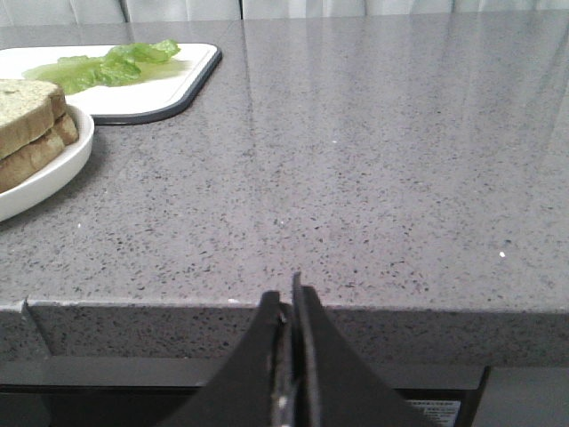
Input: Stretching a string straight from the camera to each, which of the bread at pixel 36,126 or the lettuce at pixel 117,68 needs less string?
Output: the bread
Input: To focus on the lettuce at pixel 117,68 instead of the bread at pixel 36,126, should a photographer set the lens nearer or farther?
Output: farther
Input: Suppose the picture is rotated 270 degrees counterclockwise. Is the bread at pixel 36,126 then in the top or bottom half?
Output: top
